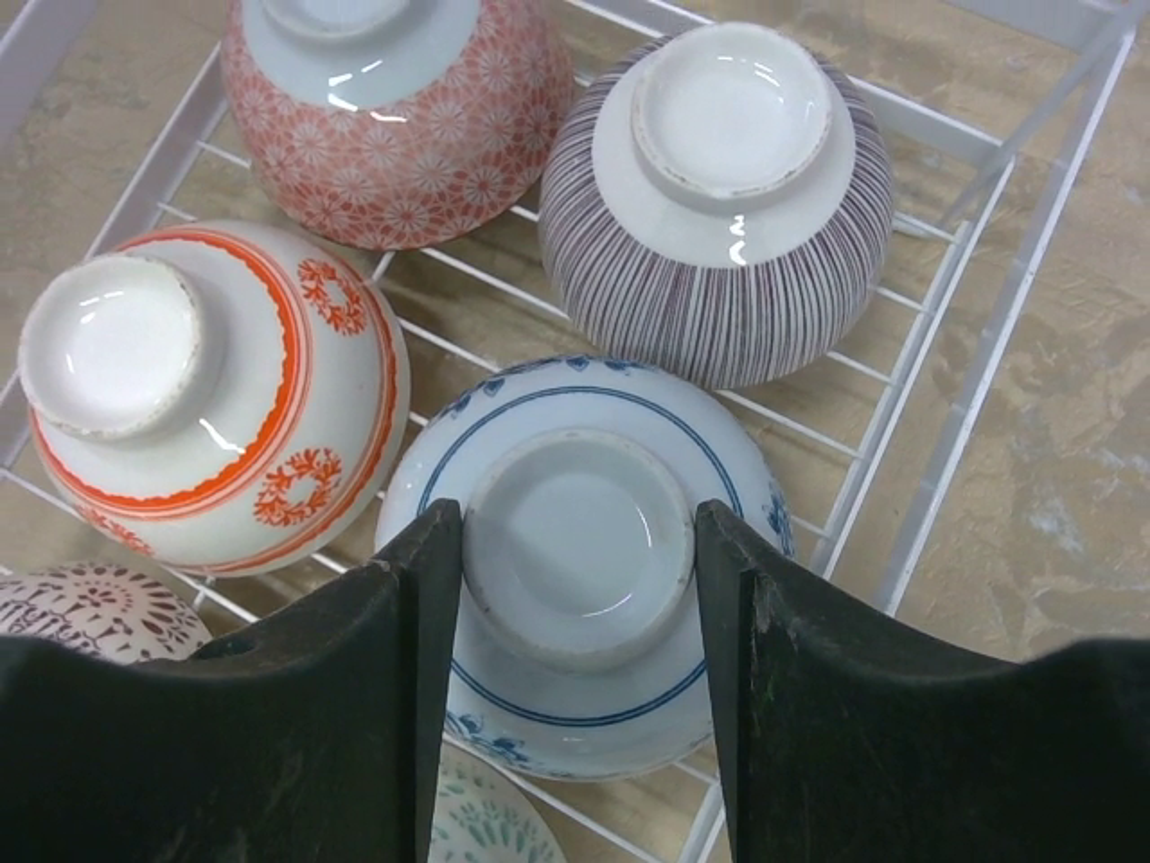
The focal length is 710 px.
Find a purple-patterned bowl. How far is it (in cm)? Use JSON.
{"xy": [716, 211], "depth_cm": 17.7}
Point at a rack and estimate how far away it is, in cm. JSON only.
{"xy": [193, 144], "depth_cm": 25.1}
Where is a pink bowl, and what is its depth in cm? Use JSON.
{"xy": [398, 121], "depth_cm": 20.0}
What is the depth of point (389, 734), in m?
0.093
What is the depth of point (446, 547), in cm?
12.9
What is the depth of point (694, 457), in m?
0.160
